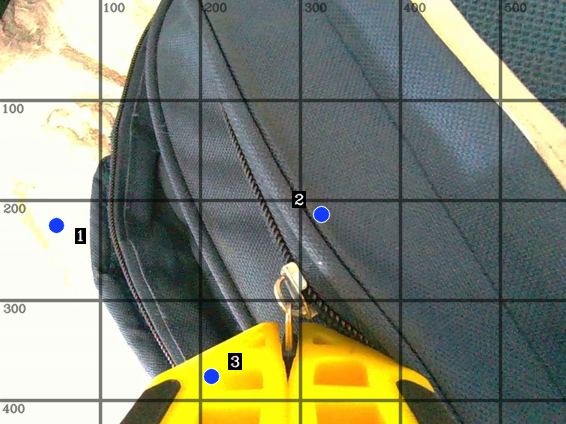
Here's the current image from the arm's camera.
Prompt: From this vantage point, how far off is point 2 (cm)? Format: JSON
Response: {"value_cm": 8.4}

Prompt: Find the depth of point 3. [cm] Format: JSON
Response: {"value_cm": 6.8}

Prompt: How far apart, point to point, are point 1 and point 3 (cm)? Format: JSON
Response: {"value_cm": 23.7}

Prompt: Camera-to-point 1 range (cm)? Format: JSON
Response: {"value_cm": 24.8}

